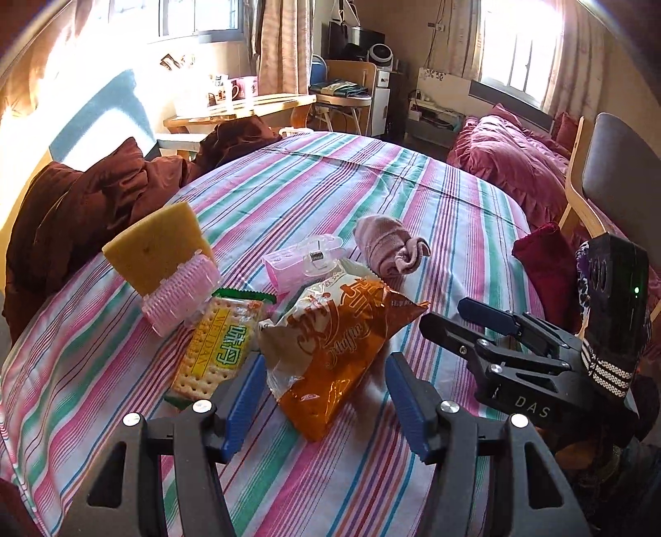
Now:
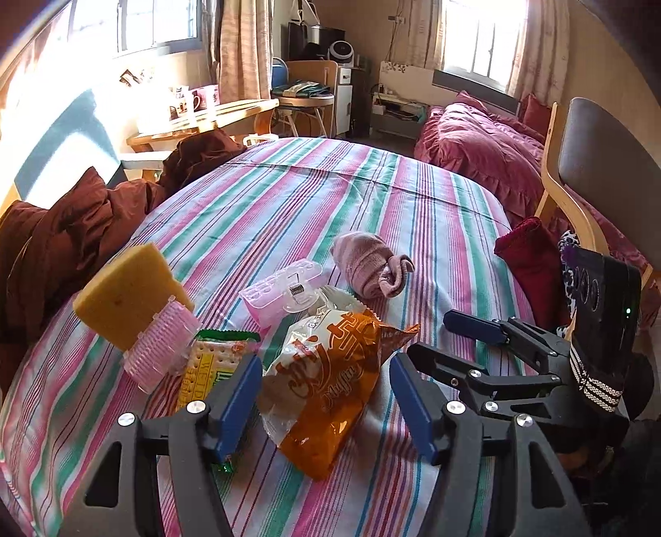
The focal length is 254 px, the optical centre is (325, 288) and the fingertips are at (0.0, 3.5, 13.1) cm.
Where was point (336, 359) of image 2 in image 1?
[345, 315]
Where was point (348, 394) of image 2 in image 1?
[353, 352]
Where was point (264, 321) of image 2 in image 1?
[282, 285]
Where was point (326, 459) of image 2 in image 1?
[323, 419]
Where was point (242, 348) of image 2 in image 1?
[258, 306]
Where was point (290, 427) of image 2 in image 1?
[292, 382]
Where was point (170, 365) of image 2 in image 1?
[186, 316]
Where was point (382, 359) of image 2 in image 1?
[390, 330]
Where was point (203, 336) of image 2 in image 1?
[222, 294]
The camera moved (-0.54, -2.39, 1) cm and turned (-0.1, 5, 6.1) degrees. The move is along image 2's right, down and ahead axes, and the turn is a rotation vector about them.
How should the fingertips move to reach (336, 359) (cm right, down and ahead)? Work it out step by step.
Same point in image 1: (345, 315)
Lens distortion: small
Corrected for the turn = (345, 315) rotated by (0.1, -5, -6.1) degrees = (326, 313)
Disparity in y = 313 - 359 = -46 px
Pixels from centre = 313 - 288 = 25 px
Depth = (focal length · move down - pixels from centre · move ahead) / disparity = (254 · (-2.39) - 25 · 1) / (-46) = (-607.06 - 25) / (-46) = -632.06 / (-46) = 13.7 cm
Right of the camera = (x - centre x) · depth / focal length = (336 - 325) · 13.7 / 254 = 0.6 cm
Down from the camera = (y - centre y) · depth / focal length = (359 - 288) · 13.7 / 254 = 3.8 cm
Offset = (right, down, depth) - fingertips = (0.6, 3.8, 13.7) - (0.0, 3.5, 13.1) = (0.6, 0.3, 0.6) cm
Would the fingertips close on that exact spot? maybe
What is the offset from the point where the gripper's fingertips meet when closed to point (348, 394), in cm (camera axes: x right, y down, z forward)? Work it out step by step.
Same point in image 1: (353, 352)
Lens distortion: too large to triangulate
Depth by eye ≈ 13.1 cm
Right of the camera ≈ 1.3 cm
Down from the camera ≈ 5.8 cm
Offset = (right, down, depth) - fingertips = (1.3, 5.8, 13.1) - (0.0, 3.5, 13.1) = (1.3, 2.3, 0.0) cm
Would the fingertips close on that exact spot? no
